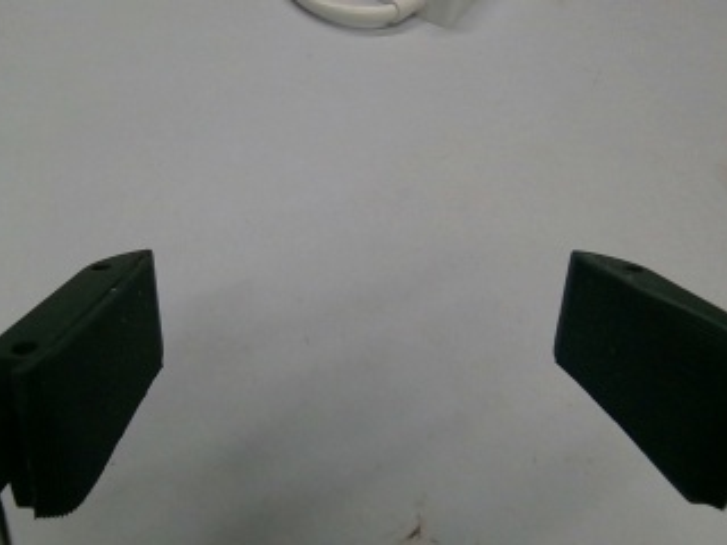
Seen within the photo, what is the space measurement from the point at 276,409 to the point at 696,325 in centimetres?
9.4

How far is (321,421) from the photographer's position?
0.427ft

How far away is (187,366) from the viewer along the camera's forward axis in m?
0.13

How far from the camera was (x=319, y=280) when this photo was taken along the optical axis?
0.505 feet

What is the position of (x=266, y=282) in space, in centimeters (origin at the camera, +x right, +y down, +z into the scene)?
(-3.0, 0.3, 15.0)

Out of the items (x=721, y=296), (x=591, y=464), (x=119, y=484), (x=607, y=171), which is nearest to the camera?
(x=119, y=484)

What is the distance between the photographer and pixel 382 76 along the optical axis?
21.9cm

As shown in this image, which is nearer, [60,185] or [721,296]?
[60,185]

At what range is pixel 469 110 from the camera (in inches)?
8.49

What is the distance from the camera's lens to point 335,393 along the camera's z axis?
135mm

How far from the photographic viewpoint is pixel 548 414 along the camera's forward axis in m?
0.14

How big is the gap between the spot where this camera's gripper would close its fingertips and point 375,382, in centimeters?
3.4

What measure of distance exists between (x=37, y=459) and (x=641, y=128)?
0.26 meters

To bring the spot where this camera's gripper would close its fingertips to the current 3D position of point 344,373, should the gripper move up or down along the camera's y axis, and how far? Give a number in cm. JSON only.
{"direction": "down", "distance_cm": 2.1}

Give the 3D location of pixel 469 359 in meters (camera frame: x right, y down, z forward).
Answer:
(0.031, 0.026, 0.148)

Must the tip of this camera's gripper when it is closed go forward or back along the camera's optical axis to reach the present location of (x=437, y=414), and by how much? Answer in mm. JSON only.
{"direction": "forward", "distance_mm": 23}

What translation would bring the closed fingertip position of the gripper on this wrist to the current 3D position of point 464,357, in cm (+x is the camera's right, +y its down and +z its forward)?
(2.8, 1.8, 3.5)

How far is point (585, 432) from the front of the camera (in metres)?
0.14

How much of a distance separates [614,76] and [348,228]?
0.575 ft

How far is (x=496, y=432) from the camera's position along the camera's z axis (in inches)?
5.42

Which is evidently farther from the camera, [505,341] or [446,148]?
[446,148]

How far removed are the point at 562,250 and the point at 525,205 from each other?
0.02 m

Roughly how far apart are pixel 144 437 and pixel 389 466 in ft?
0.20

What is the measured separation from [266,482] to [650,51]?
0.954ft

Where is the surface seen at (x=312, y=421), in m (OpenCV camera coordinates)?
(-0.014, 0.039, 0.130)

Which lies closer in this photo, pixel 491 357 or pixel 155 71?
pixel 491 357

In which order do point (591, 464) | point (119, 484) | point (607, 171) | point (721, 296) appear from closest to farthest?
point (119, 484) → point (591, 464) → point (721, 296) → point (607, 171)
